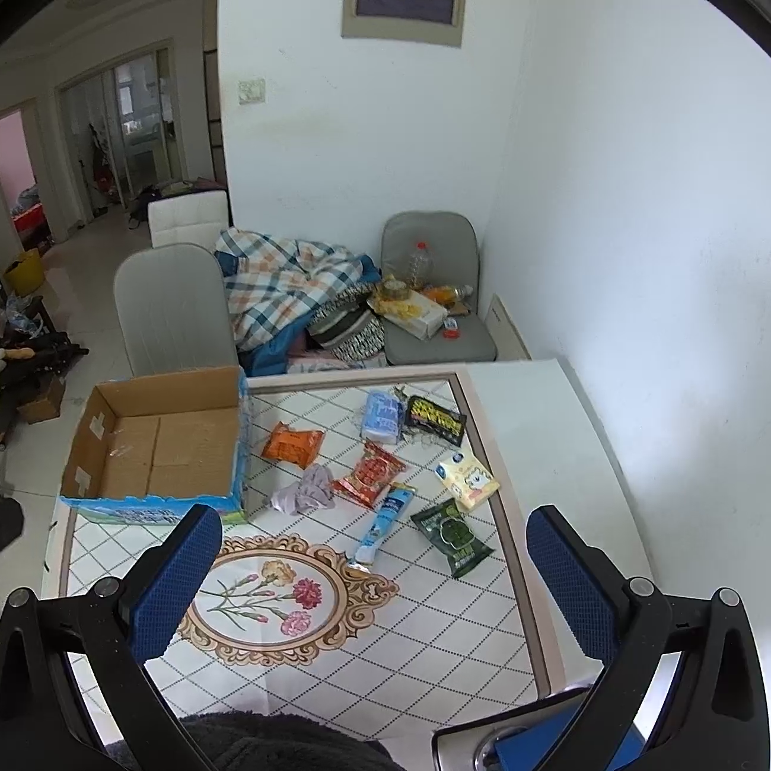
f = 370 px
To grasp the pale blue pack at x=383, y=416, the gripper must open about 7 centimetres.
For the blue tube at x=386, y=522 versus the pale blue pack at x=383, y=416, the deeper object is the pale blue pack.
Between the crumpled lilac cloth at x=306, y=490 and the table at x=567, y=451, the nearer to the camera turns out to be the crumpled lilac cloth.
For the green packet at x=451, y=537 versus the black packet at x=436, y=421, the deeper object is the black packet.
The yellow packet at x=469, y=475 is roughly 7 centimetres across.
